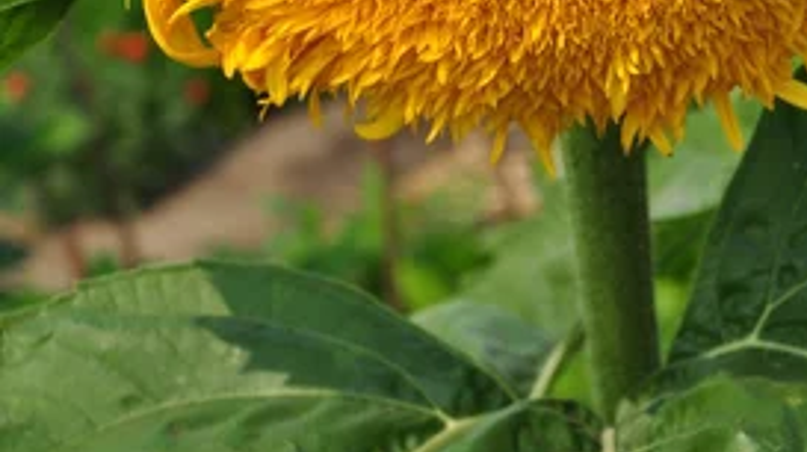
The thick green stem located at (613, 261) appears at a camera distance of 85.9 cm.
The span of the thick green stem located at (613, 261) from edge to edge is 2.0 cm.
